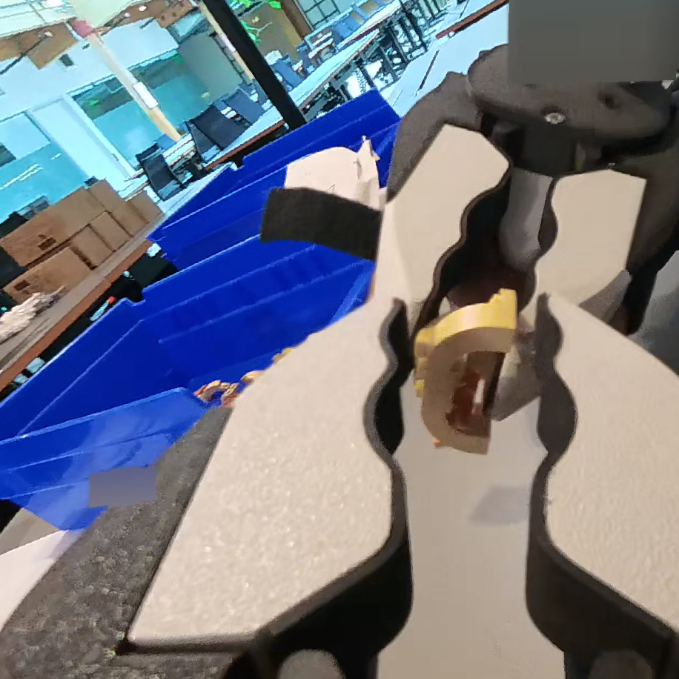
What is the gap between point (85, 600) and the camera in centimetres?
7.2

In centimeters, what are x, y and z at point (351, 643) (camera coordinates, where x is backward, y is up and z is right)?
(-7.2, -3.6, 0.3)

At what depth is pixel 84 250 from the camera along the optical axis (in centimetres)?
275.9

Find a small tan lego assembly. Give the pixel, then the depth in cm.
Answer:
(463, 323), 13.2 cm

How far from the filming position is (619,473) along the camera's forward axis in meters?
0.074

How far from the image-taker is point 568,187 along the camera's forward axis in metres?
0.171

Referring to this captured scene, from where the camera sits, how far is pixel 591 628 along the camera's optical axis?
2.45 inches

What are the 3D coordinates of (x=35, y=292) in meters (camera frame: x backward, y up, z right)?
(-2.695, 0.181, -1.117)

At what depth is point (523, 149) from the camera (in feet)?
0.643

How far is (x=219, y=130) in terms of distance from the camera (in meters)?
4.994

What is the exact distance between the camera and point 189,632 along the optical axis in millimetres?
67
